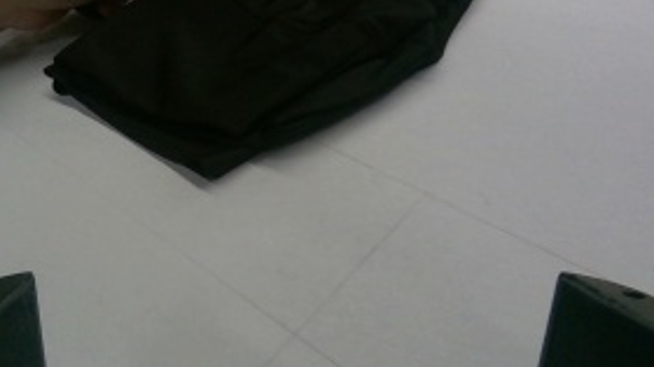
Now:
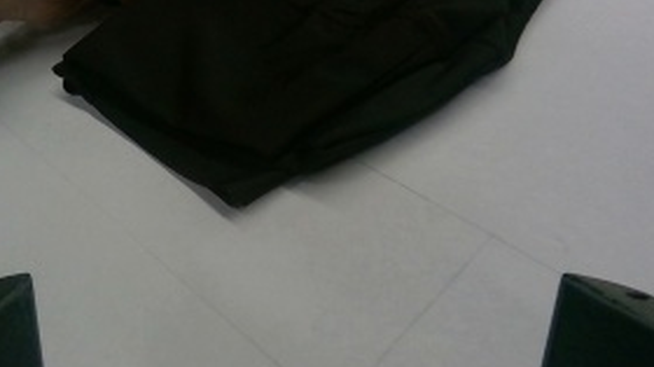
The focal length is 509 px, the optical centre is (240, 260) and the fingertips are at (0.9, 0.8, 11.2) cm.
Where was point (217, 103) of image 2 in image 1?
[191, 94]
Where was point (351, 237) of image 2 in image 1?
[308, 199]
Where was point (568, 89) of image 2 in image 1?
[488, 80]
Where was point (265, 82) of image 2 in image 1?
[232, 77]
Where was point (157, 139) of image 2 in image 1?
[139, 127]
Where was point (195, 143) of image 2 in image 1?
[172, 128]
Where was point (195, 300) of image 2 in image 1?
[175, 254]
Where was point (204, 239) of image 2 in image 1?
[182, 206]
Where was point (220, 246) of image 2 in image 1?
[196, 211]
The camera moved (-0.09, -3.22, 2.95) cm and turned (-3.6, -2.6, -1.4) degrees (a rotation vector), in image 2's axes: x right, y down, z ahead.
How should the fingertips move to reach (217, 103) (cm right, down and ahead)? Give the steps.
Match in image 1: (191, 94)
Lens distortion: small
Corrected for the turn = (191, 94) rotated by (3.6, 2.6, 1.4) degrees = (218, 58)
Disparity in y = 58 - 103 = -45 px
Pixels from centre = 58 - 260 = -202 px
Depth = (focal length * move down - pixels from centre * move ahead) / disparity = (509 * (-3.22) - (-202) * 2.95) / (-45) = (-1638.98 - (-595.9)) / (-45) = -1043.08 / (-45) = 23.2 cm
Right of the camera = (x - centre x) * depth / focal length = (217 - 240) * 23.2 / 509 = -1.0 cm
Down from the camera = (y - centre y) * depth / focal length = (103 - 260) * 23.2 / 509 = -7.2 cm
Offset = (right, down, depth) - fingertips = (-1.0, -7.2, 23.2) - (0.9, 0.8, 11.2) = (-1.9, -8.0, 12.0) cm
Would closing now pinch that exact spot? no
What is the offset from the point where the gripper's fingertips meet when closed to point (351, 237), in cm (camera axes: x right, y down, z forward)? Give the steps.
Match in image 1: (308, 199)
Lens distortion: small
Corrected for the turn = (308, 199) rotated by (3.6, 2.6, 1.4) degrees = (334, 168)
Disparity in y = 168 - 237 = -69 px
Pixels from centre = 168 - 260 = -92 px
Depth = (focal length * move down - pixels from centre * move ahead) / disparity = (509 * (-3.22) - (-92) * 2.95) / (-69) = (-1638.98 - (-271.4)) / (-69) = -1367.58 / (-69) = 19.8 cm
Right of the camera = (x - centre x) * depth / focal length = (351 - 240) * 19.8 / 509 = 4.3 cm
Down from the camera = (y - centre y) * depth / focal length = (237 - 260) * 19.8 / 509 = -0.9 cm
Offset = (right, down, depth) - fingertips = (4.3, -0.9, 19.8) - (0.9, 0.8, 11.2) = (3.4, -1.7, 8.6) cm
Would closing now pinch that exact spot? no
